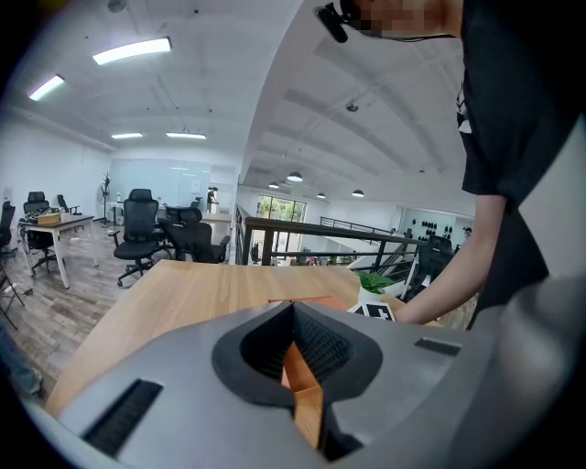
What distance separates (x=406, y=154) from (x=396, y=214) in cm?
305.6

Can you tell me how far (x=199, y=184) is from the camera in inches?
166.78

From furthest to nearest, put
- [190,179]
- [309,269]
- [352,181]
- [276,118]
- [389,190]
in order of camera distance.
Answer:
[352,181], [389,190], [190,179], [276,118], [309,269]

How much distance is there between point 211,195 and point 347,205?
637.8 centimetres

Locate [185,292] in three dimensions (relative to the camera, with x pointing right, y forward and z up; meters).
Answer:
(-0.412, 0.426, -0.222)

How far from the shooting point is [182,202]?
4061 millimetres

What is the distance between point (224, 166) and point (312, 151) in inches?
135.62

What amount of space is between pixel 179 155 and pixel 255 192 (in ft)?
12.201

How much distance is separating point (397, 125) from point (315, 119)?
2.238m

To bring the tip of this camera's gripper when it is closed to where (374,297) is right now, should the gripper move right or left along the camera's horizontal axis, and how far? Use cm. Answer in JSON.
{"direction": "right", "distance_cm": 33.2}

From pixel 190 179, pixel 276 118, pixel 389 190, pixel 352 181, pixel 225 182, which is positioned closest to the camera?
pixel 276 118

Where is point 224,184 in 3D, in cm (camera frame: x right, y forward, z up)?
(-263.7, 481.6, 192.1)

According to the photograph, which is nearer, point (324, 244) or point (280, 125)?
point (280, 125)

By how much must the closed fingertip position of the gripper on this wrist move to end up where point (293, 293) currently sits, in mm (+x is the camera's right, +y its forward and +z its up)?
(-9, 482, -212)

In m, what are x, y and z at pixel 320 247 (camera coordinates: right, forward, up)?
(1.437, 7.424, -0.720)

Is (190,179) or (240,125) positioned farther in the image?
(190,179)

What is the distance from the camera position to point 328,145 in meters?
4.378

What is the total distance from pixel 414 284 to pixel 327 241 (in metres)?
5.697

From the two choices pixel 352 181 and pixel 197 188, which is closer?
pixel 197 188

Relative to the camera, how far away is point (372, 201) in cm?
641.6

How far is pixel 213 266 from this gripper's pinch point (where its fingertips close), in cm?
72.8

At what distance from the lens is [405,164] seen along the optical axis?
170.99 inches

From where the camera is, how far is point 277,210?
693.9 cm

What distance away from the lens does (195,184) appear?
13.720ft

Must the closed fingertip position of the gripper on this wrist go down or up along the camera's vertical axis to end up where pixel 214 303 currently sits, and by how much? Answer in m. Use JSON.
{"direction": "down", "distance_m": 0.193}

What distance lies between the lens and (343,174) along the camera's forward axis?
6219 mm

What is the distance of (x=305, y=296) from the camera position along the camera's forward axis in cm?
58.6
